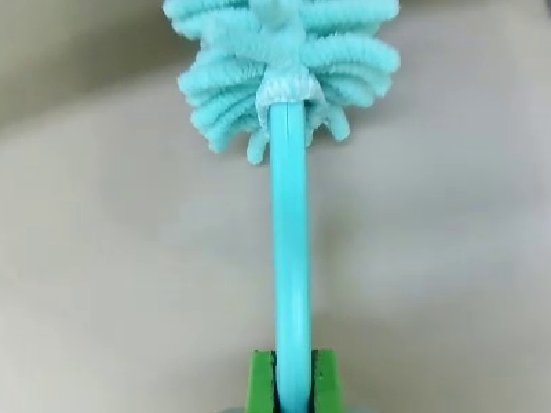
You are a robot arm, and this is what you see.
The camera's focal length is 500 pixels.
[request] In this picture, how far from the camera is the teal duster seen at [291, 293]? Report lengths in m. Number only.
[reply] 0.129
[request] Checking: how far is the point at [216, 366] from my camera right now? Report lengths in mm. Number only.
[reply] 218
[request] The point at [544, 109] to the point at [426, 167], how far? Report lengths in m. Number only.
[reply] 0.062
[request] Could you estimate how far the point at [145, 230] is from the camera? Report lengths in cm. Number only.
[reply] 22.7
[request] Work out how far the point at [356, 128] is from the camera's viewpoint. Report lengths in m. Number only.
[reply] 0.211
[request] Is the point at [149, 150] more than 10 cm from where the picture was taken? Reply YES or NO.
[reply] YES
